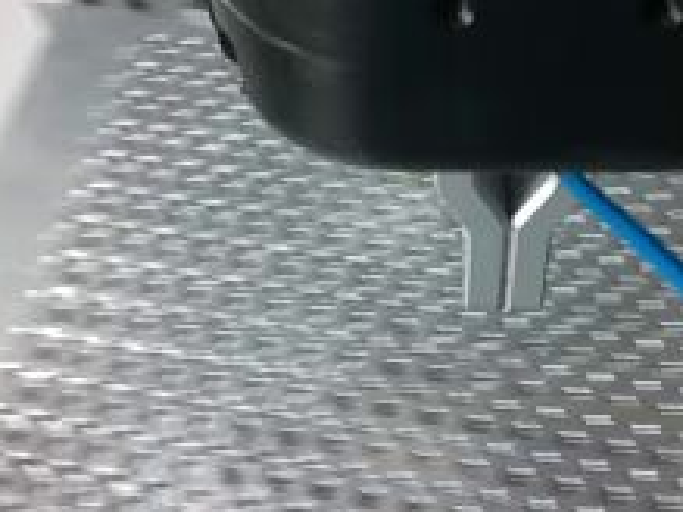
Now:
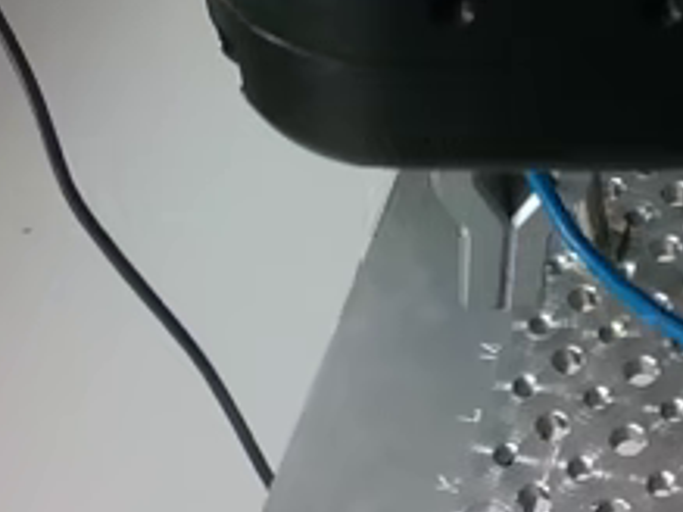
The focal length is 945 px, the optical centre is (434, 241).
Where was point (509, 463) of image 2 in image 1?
out of view
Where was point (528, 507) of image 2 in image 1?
out of view
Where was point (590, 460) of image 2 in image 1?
out of view
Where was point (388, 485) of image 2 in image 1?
out of view
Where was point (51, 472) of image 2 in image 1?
out of view
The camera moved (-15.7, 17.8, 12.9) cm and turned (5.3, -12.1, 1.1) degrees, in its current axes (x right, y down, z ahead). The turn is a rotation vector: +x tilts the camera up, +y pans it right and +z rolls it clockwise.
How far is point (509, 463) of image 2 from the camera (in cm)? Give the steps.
Match in image 1: out of view, so can't triangulate
Depth by eye ≈ 24.8 cm
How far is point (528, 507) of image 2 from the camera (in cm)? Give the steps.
Match in image 1: out of view, so can't triangulate
Depth by eye ≈ 23.9 cm
